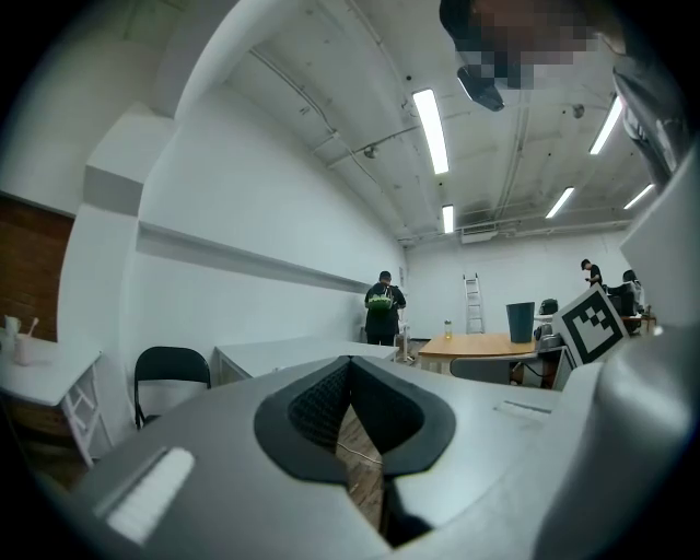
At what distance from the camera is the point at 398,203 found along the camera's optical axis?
306.8cm

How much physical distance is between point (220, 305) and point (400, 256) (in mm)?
4033

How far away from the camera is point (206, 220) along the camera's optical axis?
83.4cm

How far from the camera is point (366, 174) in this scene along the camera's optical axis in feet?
6.656

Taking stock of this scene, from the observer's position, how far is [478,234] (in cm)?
318.7

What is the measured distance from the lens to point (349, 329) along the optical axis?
2.261 meters

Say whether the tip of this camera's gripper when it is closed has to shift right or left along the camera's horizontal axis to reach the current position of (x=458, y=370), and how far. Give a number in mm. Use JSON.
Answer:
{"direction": "right", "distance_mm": 120}

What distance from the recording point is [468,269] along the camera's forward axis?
3.613 m

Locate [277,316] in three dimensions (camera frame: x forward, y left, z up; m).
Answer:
(1.376, 0.636, -0.376)

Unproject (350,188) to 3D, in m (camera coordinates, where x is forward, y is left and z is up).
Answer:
(2.465, -0.032, 1.385)

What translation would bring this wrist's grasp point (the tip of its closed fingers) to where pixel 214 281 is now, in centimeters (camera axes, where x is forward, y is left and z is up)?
(86.5, 95.2, 0.3)

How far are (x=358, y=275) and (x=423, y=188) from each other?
6.577 feet

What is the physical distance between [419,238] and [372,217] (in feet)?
6.033

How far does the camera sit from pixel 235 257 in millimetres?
1119

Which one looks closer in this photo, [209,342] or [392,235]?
[209,342]

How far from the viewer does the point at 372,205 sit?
292.3 centimetres

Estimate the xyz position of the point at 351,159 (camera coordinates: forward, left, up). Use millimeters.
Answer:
(1947, -42, 1558)

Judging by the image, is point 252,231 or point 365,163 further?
point 365,163

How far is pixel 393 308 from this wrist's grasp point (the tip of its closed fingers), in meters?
2.217

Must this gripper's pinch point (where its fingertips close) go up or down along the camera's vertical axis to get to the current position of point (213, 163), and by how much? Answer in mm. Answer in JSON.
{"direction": "up", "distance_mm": 857}

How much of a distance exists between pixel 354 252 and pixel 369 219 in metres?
0.908

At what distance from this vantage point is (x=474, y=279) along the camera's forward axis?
3.458 meters

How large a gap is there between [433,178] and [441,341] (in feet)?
8.443

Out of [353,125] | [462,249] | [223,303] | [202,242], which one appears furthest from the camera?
[462,249]

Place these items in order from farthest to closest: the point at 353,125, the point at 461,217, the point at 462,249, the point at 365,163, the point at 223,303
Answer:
the point at 462,249 → the point at 461,217 → the point at 365,163 → the point at 353,125 → the point at 223,303

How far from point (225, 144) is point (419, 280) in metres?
4.620

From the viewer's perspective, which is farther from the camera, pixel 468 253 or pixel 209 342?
pixel 468 253
